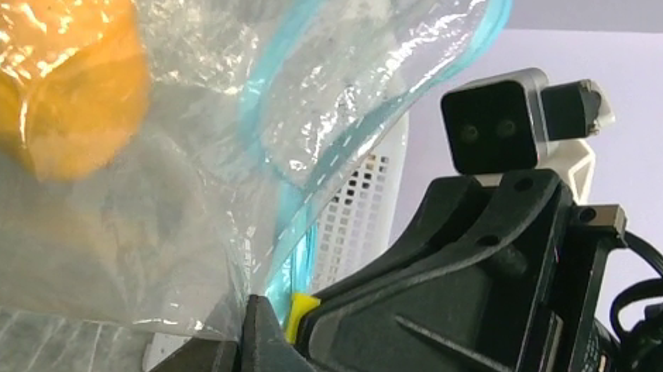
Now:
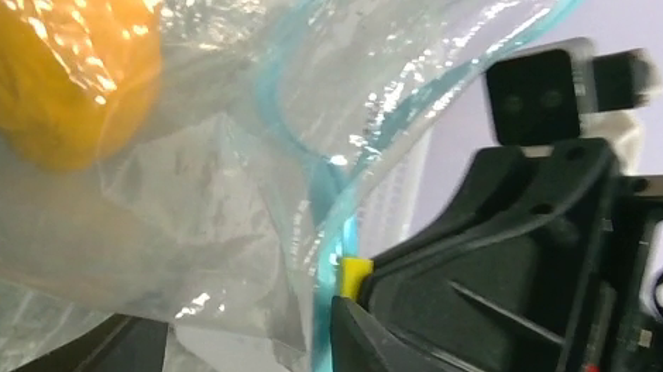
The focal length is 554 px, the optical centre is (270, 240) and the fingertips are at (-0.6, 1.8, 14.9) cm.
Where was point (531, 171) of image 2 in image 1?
[483, 201]
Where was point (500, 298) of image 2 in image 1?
[447, 330]
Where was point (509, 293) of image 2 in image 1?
[458, 326]
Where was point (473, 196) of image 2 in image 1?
[425, 227]
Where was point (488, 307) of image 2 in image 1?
[434, 341]
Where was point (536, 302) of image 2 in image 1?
[486, 334]
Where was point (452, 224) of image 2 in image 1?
[401, 257]
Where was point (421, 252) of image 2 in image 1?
[365, 287]
